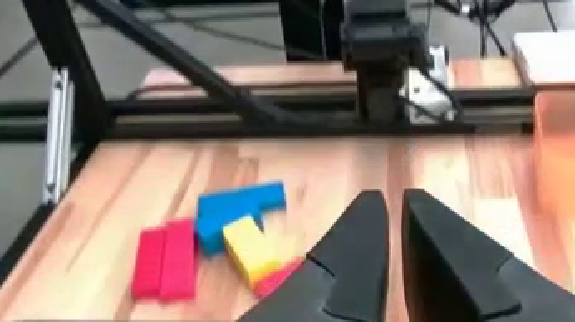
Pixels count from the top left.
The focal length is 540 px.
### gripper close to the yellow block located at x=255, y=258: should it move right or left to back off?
right

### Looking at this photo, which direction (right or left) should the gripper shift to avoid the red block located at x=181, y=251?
right

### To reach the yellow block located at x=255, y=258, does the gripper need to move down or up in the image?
down

